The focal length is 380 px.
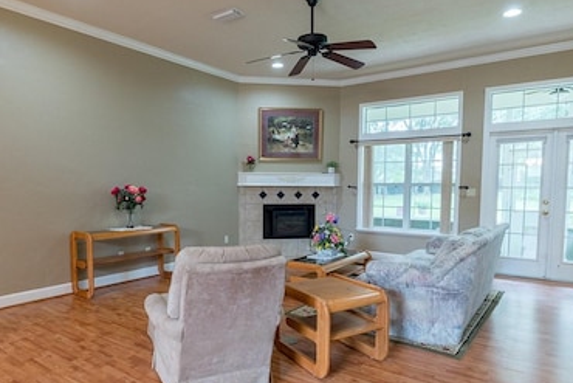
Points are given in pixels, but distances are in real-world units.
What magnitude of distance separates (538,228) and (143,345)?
5260 millimetres

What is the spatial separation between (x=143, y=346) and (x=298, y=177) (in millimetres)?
4149

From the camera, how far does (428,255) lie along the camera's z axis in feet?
13.8

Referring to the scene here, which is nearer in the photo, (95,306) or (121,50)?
(95,306)

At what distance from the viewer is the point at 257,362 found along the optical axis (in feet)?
7.69

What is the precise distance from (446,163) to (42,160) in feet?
17.9

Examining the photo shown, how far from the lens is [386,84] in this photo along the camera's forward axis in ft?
21.4

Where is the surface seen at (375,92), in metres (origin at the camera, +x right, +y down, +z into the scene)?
(1.48, -1.64, 6.61)

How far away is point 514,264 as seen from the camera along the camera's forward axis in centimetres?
554

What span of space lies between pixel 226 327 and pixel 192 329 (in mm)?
203

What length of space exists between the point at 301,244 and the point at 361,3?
3941 millimetres

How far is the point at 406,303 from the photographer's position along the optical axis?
3176 mm

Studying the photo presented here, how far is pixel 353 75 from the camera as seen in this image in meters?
6.61

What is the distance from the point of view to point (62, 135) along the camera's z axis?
4.37m

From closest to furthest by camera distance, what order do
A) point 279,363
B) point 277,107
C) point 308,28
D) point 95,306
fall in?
point 279,363 → point 95,306 → point 308,28 → point 277,107

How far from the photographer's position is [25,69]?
4073 millimetres

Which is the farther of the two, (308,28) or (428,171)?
(428,171)

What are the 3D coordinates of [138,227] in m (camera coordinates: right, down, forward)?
(-1.96, 0.49, 4.95)

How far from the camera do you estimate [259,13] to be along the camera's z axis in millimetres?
4284

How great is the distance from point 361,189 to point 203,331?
505cm

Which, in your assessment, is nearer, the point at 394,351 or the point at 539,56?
the point at 394,351

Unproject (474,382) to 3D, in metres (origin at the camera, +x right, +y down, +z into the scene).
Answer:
(1.26, 1.29, 2.55)

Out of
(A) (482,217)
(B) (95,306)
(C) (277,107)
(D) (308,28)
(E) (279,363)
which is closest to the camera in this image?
(E) (279,363)
